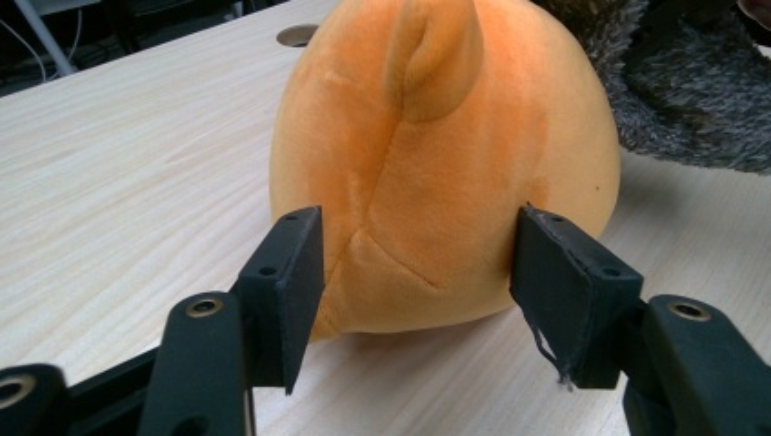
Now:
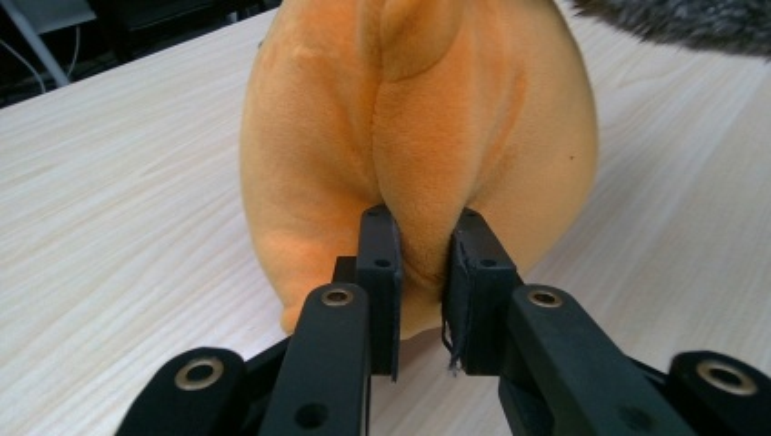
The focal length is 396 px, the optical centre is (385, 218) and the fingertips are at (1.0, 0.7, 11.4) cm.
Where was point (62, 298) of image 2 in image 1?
[93, 280]
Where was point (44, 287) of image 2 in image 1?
[74, 269]
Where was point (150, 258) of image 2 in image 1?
[178, 244]
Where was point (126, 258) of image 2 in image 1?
[154, 243]
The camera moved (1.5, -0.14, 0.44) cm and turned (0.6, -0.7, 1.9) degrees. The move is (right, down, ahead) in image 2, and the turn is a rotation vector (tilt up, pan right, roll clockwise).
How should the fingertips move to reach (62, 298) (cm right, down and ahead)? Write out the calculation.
Same point in image 1: (93, 280)
Lens distortion: small
With the camera's turn undone = (93, 280) rotated by (-0.6, 0.7, -1.9) degrees = (102, 293)
Shift in x = 102 - 62 = 40 px
Pixels from centre = 102 - 385 = -283 px
Depth = (focal length * move right - pixels from centre * move ahead) / shift = (396 * 1.5 - (-283) * 0.44) / 40 = (594 - (-124.52)) / 40 = 718.52 / 40 = 18.0 cm
Right of the camera ~ -14.9 cm
Down from the camera ~ 3.7 cm
Offset = (right, down, depth) - fingertips = (-14.9, 3.7, 18.0) - (1.0, 0.7, 11.4) = (-15.9, 3.0, 6.6) cm
Between the fingers? no
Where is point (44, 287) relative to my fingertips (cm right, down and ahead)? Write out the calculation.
Same point in image 1: (74, 269)
Lens distortion: small
With the camera's turn undone = (74, 269) rotated by (-0.6, 0.7, -1.9) degrees = (83, 283)
Shift in x = 83 - 44 = 39 px
Pixels from centre = 83 - 385 = -302 px
Depth = (focal length * move right - pixels from centre * move ahead) / shift = (396 * 1.5 - (-302) * 0.44) / 39 = (594 - (-132.88)) / 39 = 726.88 / 39 = 18.6 cm
Right of the camera ~ -16.2 cm
Down from the camera ~ 3.3 cm
Offset = (right, down, depth) - fingertips = (-16.2, 3.3, 18.6) - (1.0, 0.7, 11.4) = (-17.2, 2.6, 7.2) cm
Between the fingers? no
